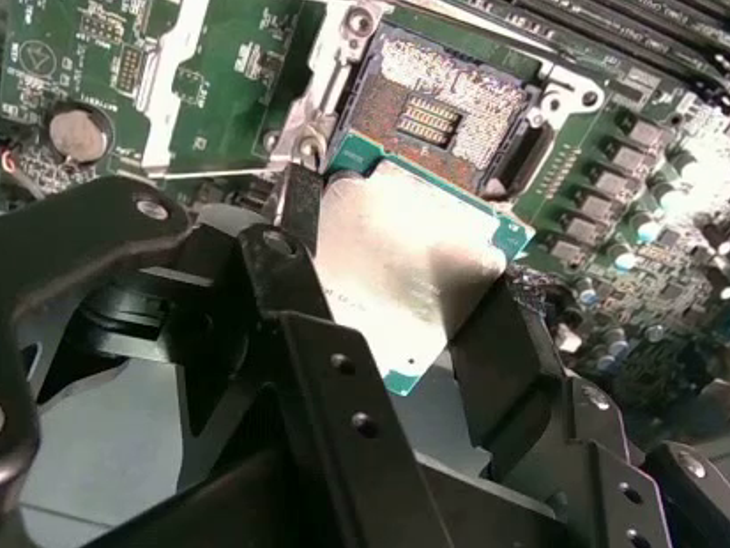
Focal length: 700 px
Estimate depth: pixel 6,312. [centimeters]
About 7.4 cm
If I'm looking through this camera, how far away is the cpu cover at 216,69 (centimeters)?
About 23.8 cm
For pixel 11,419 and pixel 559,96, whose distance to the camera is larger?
Pixel 559,96
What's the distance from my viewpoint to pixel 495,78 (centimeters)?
About 23.5 cm
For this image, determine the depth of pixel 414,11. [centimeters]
About 21.4 cm
